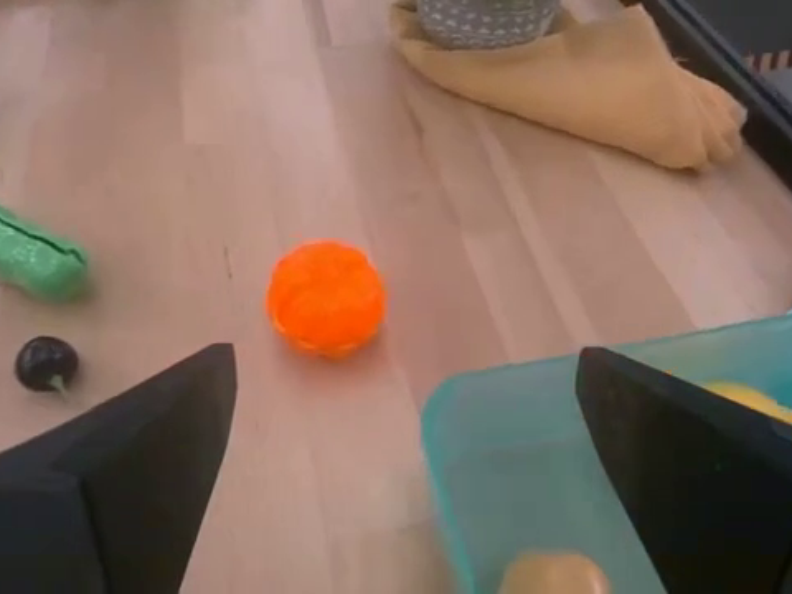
Reading the photo left to right like a line of English text, do you come to the teal tupperware after or before the photo's centre?
[A] after
[B] before
-> A
Camera's view: is leftward or rightward the way to push the orange fruit near (327, 287) so it ends up touching the teal tupperware?
[A] leftward
[B] rightward
-> B
Which of the orange fruit near (327, 287) or the teal tupperware survives longer if the picture is cropped upward from its bottom?
[A] the teal tupperware
[B] the orange fruit
-> B
